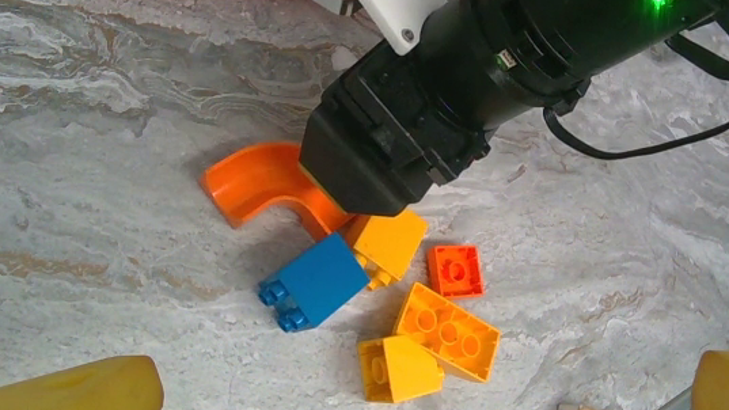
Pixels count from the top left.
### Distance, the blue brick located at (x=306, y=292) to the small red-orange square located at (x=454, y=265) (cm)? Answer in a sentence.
That's roughly 10.6 centimetres.

